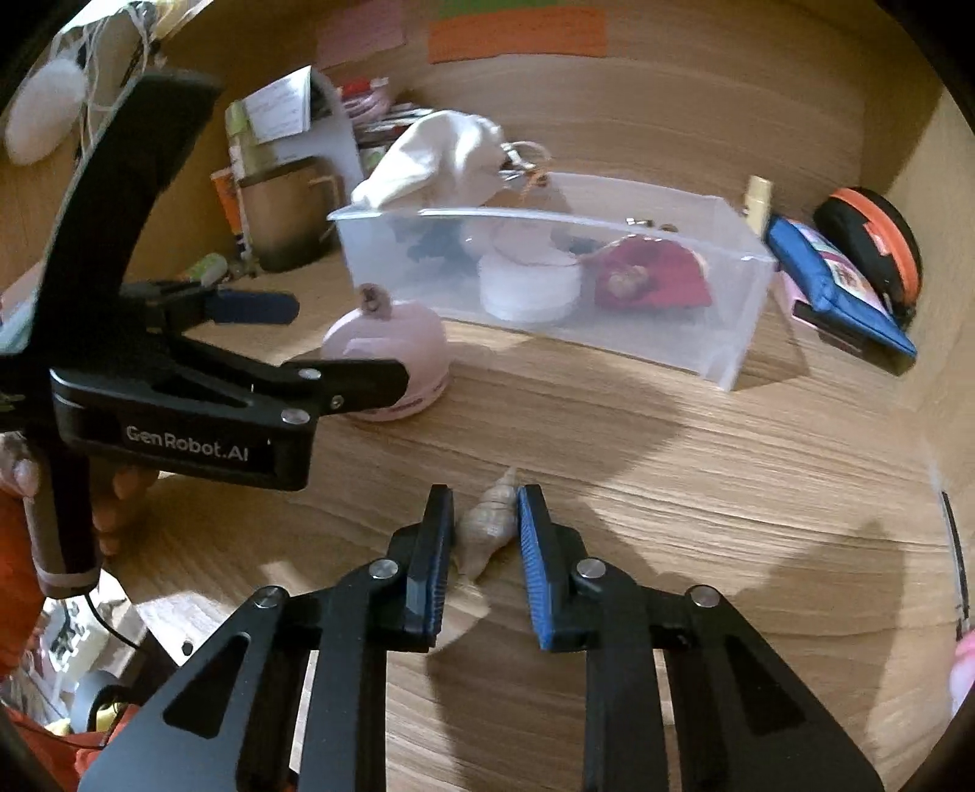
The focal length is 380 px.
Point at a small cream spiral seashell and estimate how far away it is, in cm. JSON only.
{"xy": [485, 530], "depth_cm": 11.7}
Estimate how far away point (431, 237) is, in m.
0.197
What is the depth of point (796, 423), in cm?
15.3
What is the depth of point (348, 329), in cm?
16.0
